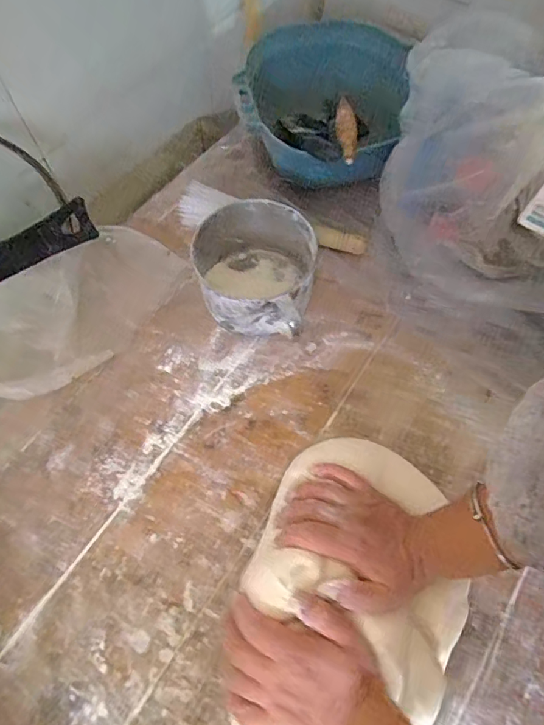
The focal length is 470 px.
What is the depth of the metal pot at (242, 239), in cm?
58.3
